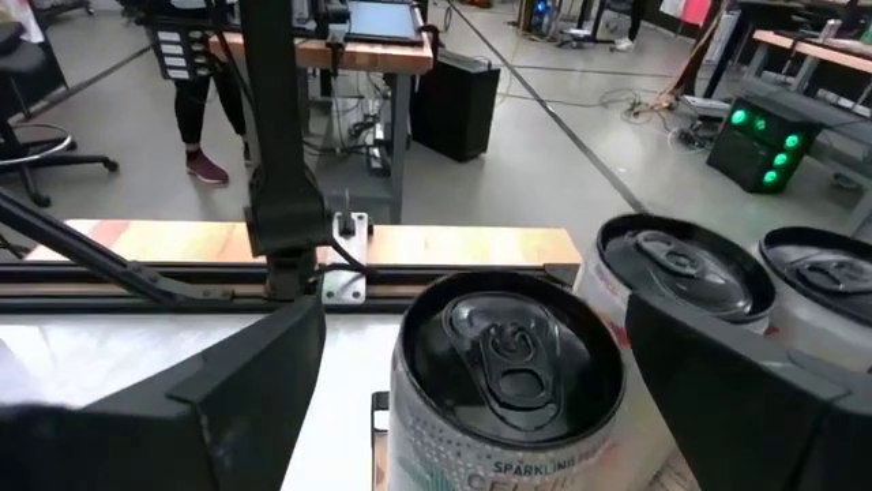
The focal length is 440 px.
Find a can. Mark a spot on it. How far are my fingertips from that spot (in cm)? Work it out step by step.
Where the fingertips would meet: pixel (477, 318), depth ≈ 10.9 cm
Can: pixel (507, 367), depth ≈ 11.2 cm
Forward = object depth − fingertip depth = 11.2 − 10.9 = 0.3 cm
Right of the fingertips ≈ 0.8 cm
Down from the fingertips ≈ 1.3 cm
Straight-line distance = √(forward² + right² + down²) = √(0.3² + 0.8² + 1.3²) = 1.6 cm
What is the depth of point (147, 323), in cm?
48.7
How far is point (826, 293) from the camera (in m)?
0.138
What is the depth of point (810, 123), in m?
2.520
